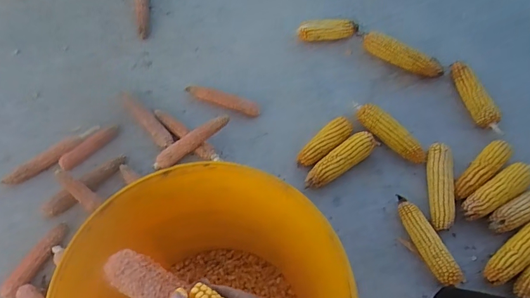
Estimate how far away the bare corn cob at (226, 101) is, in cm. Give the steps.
Edge pixels: (186, 87), (259, 111)
Physical size ≈ 17.0 cm
Size in the image = √((259 - 186)² + (111 - 87)²) = 77 px
Focal length ≈ 410 px
Depth = focal length · physical size / size in the image = 410 · 17.0 / 77 = 90.5 cm
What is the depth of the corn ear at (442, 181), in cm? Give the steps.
Edge pixels: (438, 142), (442, 229)
Physical size ≈ 17.1 cm
Size in the image = √((442 - 438)² + (229 - 142)²) = 87 px
Depth = focal length · physical size / size in the image = 410 · 17.1 / 87 = 80.6 cm
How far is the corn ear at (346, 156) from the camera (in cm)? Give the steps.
Edge pixels: (305, 188), (373, 136)
Physical size ≈ 17.5 cm
Size in the image = √((373 - 305)² + (188 - 136)²) = 86 px
Depth = focal length · physical size / size in the image = 410 · 17.5 / 86 = 83.4 cm
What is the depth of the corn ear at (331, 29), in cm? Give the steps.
Edge pixels: (297, 31), (358, 28)
Physical size ≈ 15.4 cm
Size in the image = √((358 - 297)² + (31 - 28)²) = 61 px
Depth = focal length · physical size / size in the image = 410 · 15.4 / 61 = 103.5 cm
